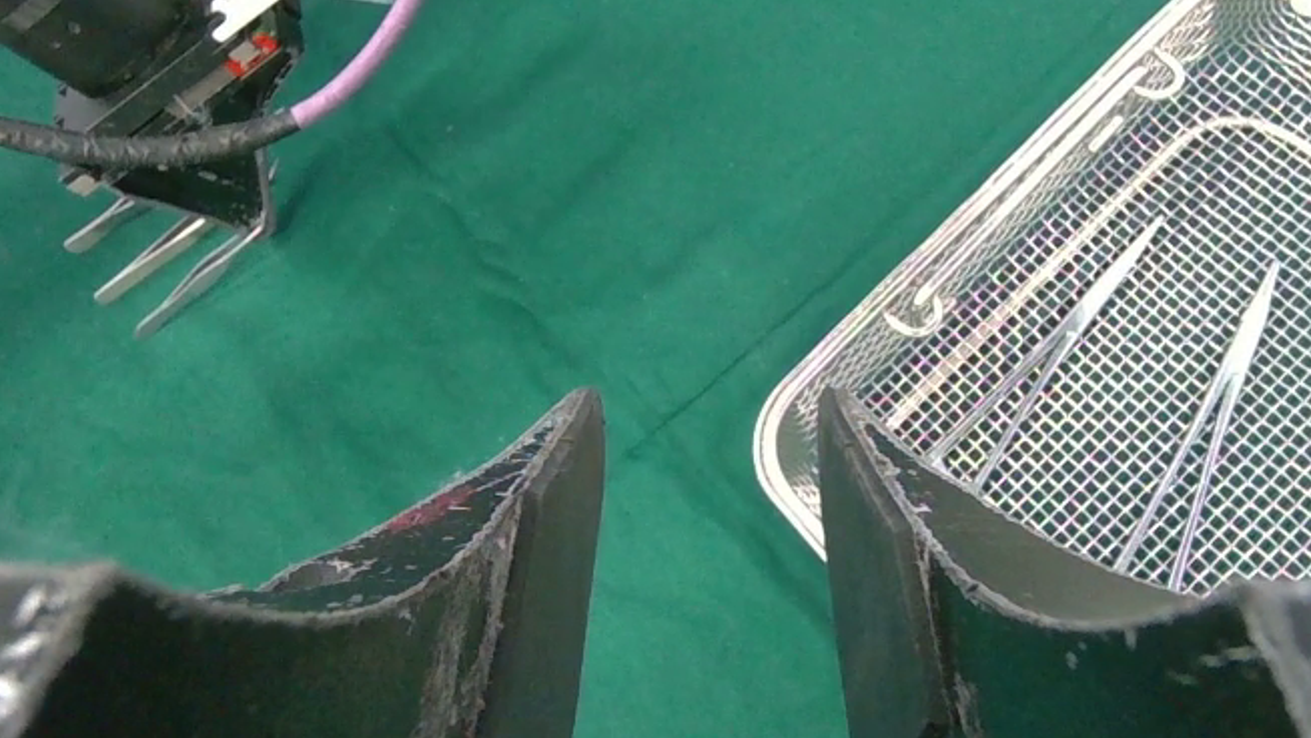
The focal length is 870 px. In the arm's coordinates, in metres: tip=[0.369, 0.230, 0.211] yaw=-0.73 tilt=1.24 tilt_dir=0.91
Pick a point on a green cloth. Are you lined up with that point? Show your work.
Green cloth: at (778, 3)
Spot straight below the gripper: (825, 521)
Gap right in the image ~ -0.013 m
Gap up in the image ~ 0.229 m
Image right, in the arm's axes = (cos(yaw), sin(yaw)) = (cos(-0.73), sin(-0.73)) = (0.745, -0.667)
Image up, in the arm's axes = (-sin(yaw), cos(yaw)) = (0.667, 0.745)
Move = gap right * image right + gap up * image up = -0.013 * (0.745, -0.667) + 0.229 * (0.667, 0.745) = (0.143, 0.179) m
New position = tip + move = (0.369, 0.230) + (0.143, 0.179) = (0.512, 0.409) m
Distance to move = sqrt(0.143**2 + 0.179**2) = 0.229 m
Lined up (within 0.02 m)? 0.229 >= 0.02, so no
